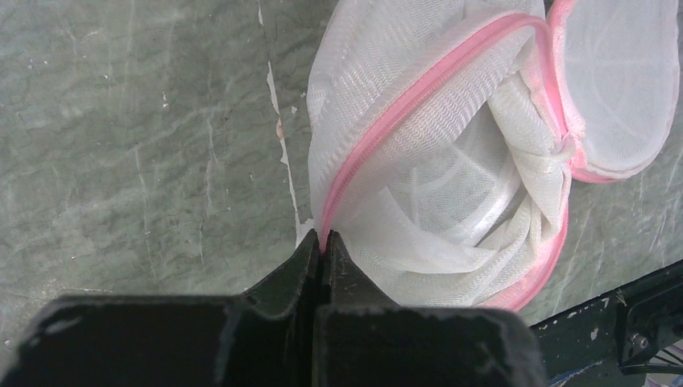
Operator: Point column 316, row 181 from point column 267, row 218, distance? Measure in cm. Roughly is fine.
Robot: ~6 cm.
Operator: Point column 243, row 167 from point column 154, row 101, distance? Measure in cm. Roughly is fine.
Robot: ~5 cm.
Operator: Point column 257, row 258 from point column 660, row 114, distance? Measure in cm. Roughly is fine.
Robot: ~30 cm.
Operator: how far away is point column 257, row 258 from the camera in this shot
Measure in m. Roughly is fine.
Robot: ~0.19 m.
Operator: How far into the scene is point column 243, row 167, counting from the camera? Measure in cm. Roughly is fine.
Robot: ~17 cm.
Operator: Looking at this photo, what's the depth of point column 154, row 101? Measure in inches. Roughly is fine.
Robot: ~6 in.
